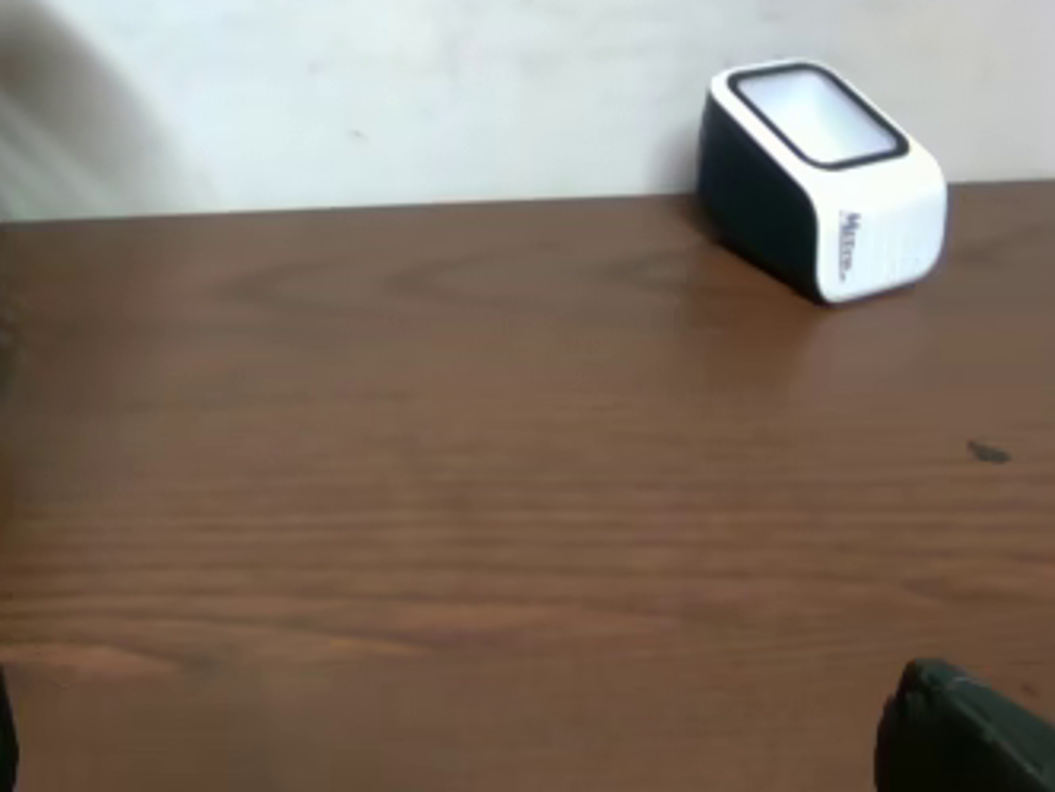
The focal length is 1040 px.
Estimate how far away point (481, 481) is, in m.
0.392
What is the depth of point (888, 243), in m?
0.508
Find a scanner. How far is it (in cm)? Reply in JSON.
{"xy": [824, 179], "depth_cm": 49.2}
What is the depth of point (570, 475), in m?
0.396
